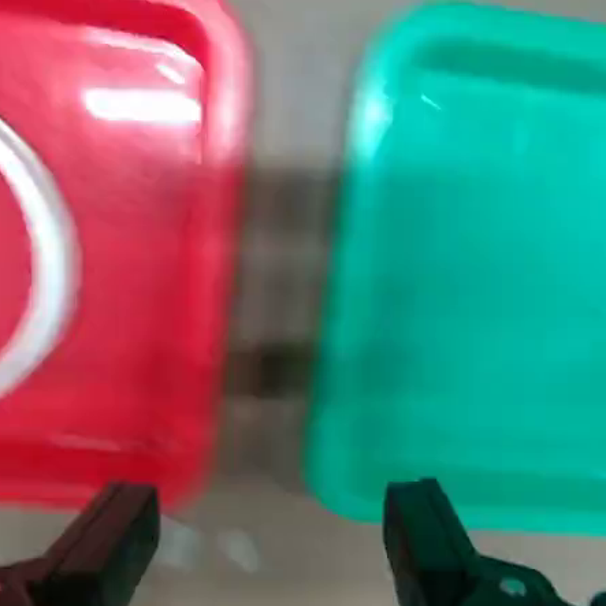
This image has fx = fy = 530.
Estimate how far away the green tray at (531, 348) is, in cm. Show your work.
Actual span ≈ 26.4 cm
Edges: (522, 528), (552, 18)
Span in the image = √((552 − 522)² + (528 − 18)²) = 511 px
Distance from the camera = focal length × actual span ÷ span in the image = 530 × 26.4 ÷ 511 = 27.4 cm
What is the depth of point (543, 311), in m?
0.294
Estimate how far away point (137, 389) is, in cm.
29.2
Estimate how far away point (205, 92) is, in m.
0.247
